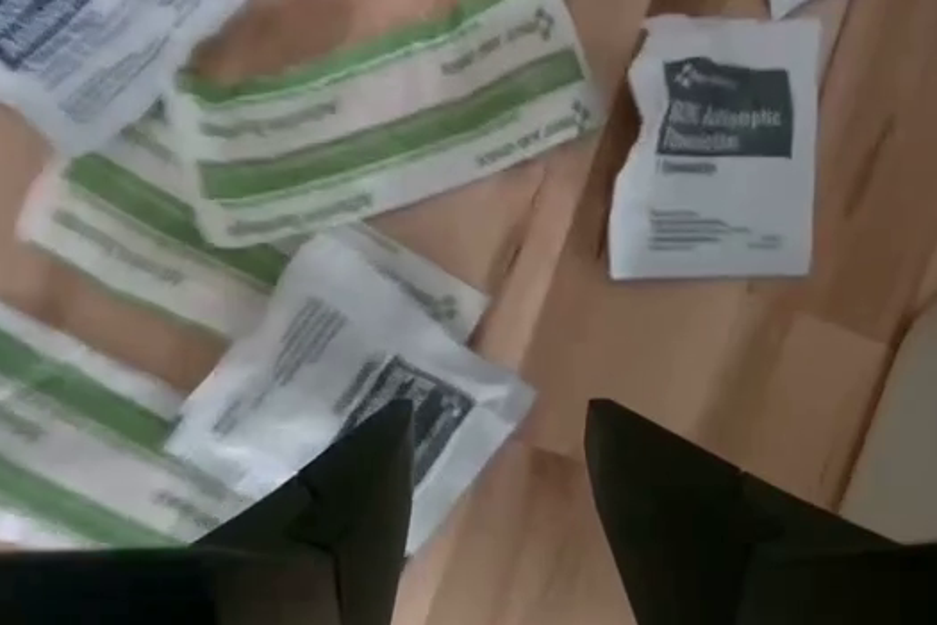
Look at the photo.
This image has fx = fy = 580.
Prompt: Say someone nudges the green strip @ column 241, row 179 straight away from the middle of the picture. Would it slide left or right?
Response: left

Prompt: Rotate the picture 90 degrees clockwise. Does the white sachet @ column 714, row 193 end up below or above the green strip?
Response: below

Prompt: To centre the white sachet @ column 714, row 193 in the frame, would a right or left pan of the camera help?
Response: right

